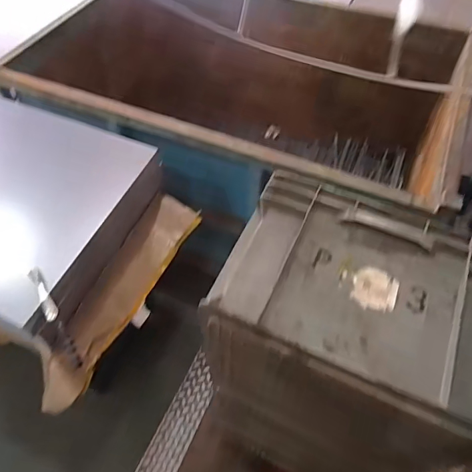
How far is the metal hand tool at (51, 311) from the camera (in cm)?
88.6
